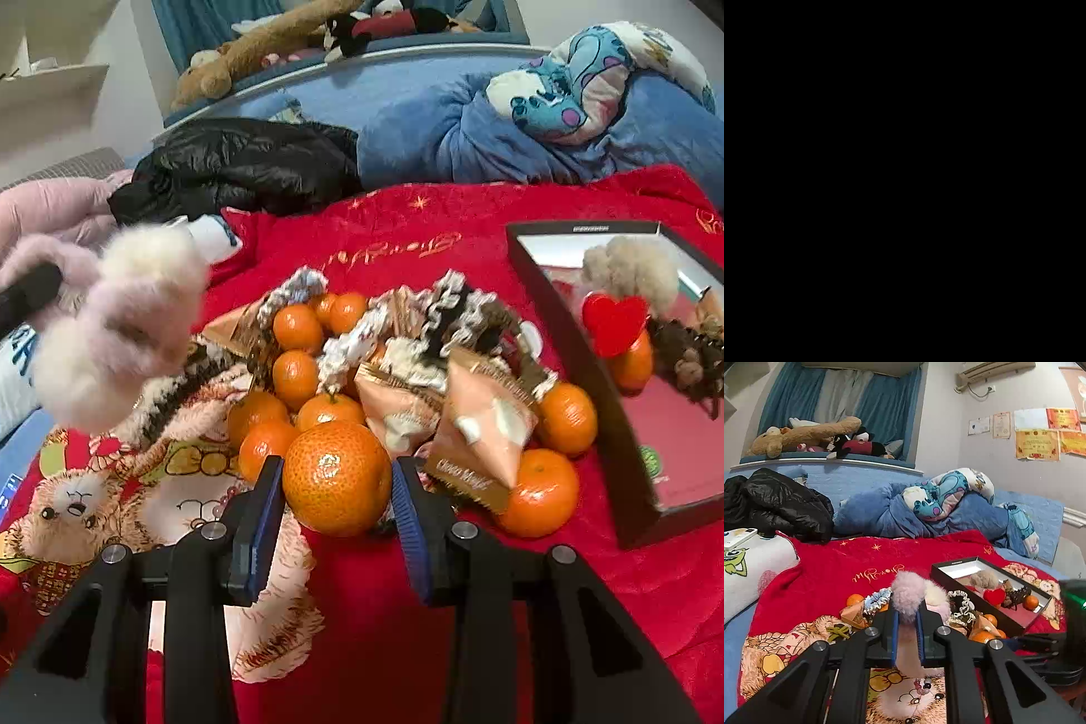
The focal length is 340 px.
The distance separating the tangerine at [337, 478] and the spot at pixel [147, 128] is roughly 66 in.
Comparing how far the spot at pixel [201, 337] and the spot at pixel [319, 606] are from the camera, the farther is the spot at pixel [201, 337].
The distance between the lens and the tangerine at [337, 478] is 4 in.
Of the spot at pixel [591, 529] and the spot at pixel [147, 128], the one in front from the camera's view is the spot at pixel [591, 529].
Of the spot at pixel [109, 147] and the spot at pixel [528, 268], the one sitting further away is the spot at pixel [109, 147].
